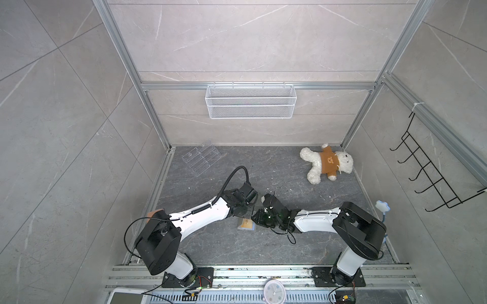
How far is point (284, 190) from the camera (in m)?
1.015
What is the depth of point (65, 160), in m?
0.570
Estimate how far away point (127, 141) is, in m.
0.848
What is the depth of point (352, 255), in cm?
55.1
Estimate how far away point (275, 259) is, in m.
0.799
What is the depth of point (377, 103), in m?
0.978
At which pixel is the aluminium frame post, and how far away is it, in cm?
(138, 81), 90.1 cm
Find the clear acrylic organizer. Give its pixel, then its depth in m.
(199, 159), 1.102 m
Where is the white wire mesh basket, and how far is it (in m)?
(220, 105), 0.898 m
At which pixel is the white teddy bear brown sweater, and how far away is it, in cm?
(328, 162), 104.3 cm
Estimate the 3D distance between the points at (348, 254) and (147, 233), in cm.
57.4
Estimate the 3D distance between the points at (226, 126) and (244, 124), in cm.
11.6
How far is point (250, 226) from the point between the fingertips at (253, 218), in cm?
3.9
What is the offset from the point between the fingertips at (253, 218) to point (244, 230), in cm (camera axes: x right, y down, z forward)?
-3.9, 4.9, -1.7
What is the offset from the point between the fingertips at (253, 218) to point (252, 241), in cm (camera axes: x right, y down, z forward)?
-0.4, 9.1, -4.8
